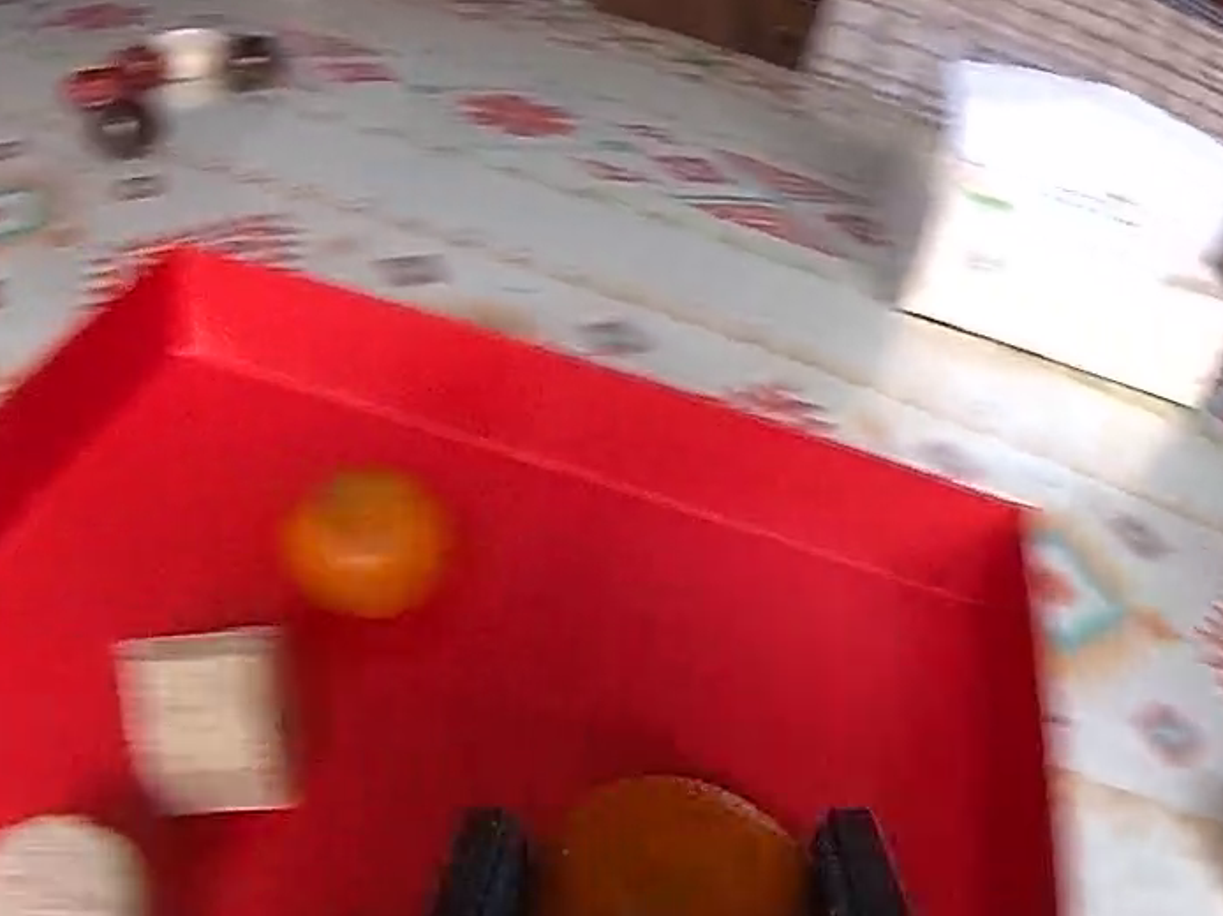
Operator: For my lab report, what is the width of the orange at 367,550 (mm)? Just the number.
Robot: 35
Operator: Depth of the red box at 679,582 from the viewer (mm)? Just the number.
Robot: 259
